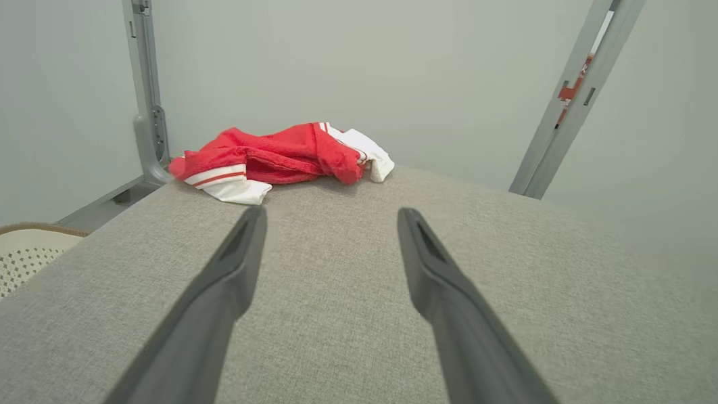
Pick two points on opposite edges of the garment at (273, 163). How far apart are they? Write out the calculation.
Physical size ~ 27.9 cm
Edges: (170, 171), (388, 156)
Size in pixels = sqrt((388 - 170)**2 + (171 - 156)**2) = 219 px
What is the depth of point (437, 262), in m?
0.082
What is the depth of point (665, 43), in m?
0.554
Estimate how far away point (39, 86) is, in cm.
59.5
